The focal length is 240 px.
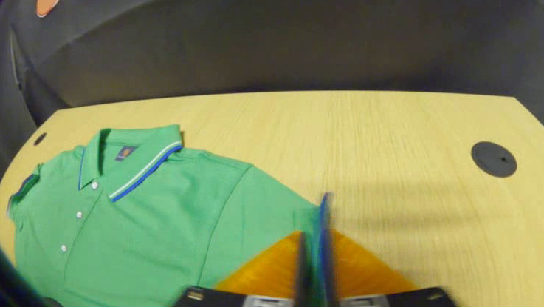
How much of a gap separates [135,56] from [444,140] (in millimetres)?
453

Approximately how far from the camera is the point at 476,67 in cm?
20.9

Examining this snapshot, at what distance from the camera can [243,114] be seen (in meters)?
0.270

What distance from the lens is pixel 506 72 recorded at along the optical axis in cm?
19.0

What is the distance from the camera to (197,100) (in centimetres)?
32.4

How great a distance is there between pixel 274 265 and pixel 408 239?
0.276ft

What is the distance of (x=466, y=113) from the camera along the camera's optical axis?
0.201 metres

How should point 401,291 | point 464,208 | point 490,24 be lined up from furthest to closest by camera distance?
point 490,24 > point 464,208 > point 401,291

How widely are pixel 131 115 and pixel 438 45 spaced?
1.497 ft

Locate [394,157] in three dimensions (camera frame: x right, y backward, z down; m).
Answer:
(0.100, -0.176, 0.006)

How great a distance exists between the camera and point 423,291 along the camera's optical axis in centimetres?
5.9

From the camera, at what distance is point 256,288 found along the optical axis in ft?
0.276

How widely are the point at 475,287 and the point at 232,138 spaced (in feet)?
0.810

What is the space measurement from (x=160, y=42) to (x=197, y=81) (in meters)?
0.094

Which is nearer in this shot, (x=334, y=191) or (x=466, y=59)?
(x=334, y=191)

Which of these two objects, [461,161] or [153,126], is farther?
[153,126]

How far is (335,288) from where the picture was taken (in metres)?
0.080

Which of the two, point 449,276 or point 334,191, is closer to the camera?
point 449,276

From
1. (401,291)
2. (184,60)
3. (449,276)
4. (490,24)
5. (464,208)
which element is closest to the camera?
(401,291)

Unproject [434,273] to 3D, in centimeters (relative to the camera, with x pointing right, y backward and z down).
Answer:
(9.0, -9.8, 8.4)

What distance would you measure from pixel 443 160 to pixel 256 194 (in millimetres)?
159

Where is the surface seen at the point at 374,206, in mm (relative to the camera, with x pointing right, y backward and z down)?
(68, -147, 42)

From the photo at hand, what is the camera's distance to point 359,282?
0.267ft
